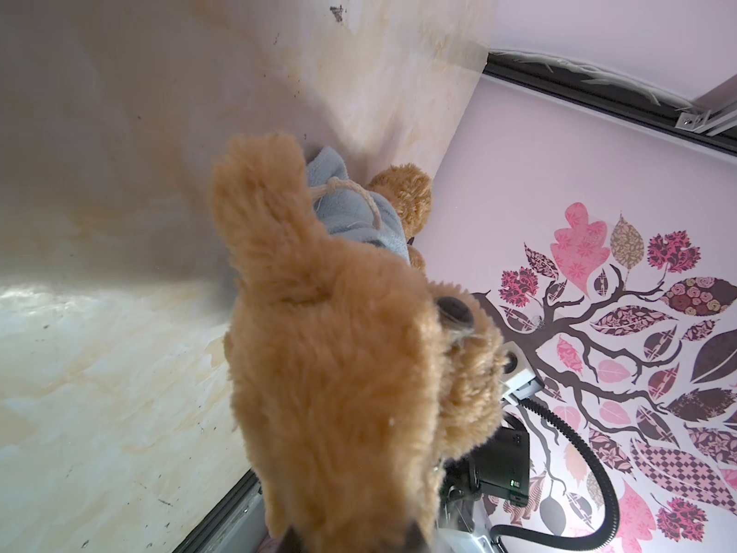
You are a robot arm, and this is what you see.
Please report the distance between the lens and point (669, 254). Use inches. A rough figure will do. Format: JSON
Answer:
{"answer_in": 26}
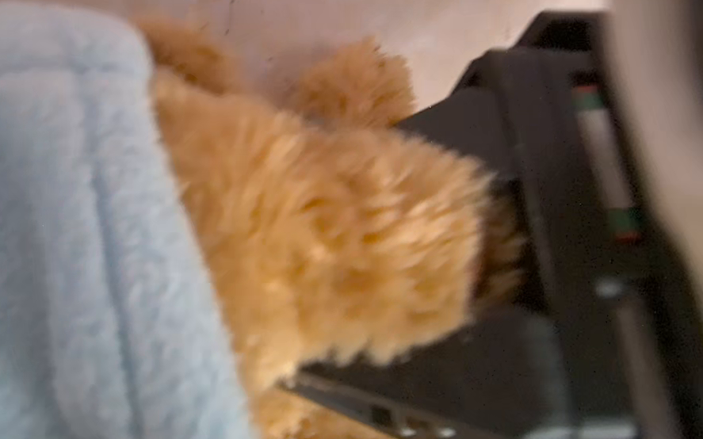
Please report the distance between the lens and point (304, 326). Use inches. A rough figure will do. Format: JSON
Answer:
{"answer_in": 3}
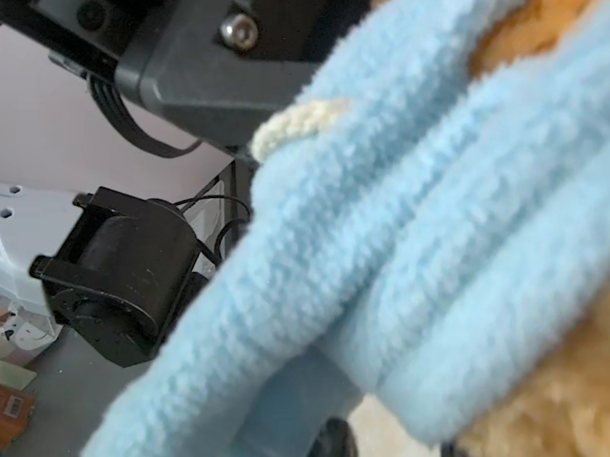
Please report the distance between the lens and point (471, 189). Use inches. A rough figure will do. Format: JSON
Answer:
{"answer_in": 2}
